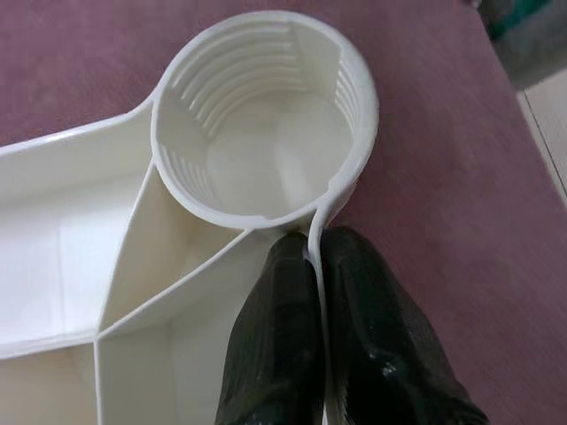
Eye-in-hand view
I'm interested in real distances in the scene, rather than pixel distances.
(1) How far apart, point to point, are the point at (352,88) and the point at (460,177)? Reply in plain English.
Solution: Straight line: 0.048 metres.
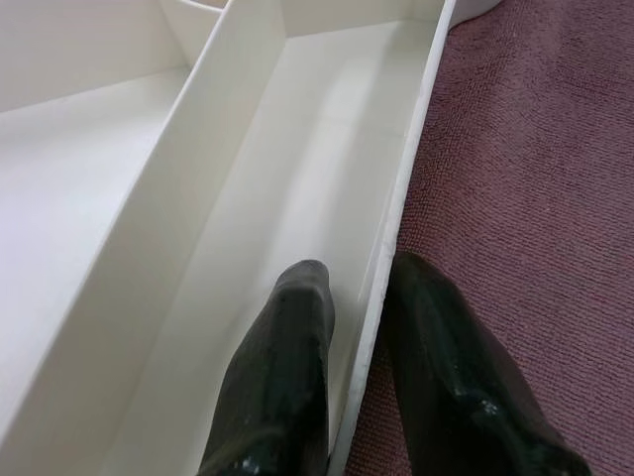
(2) How far apart, point to point, are the point at (398,422) and the point at (489,46)? Reply in plain English.
Solution: Straight line: 0.132 metres.
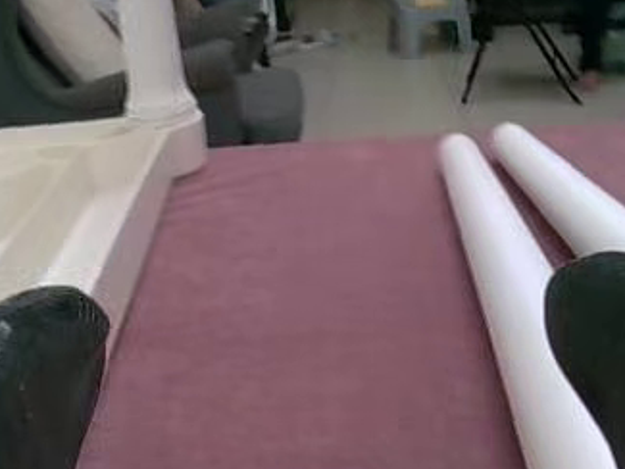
(3) How far apart, point to point, are the point at (585,387) and the point at (143,387)? Reply in plain English.
Solution: Straight line: 0.230 metres.
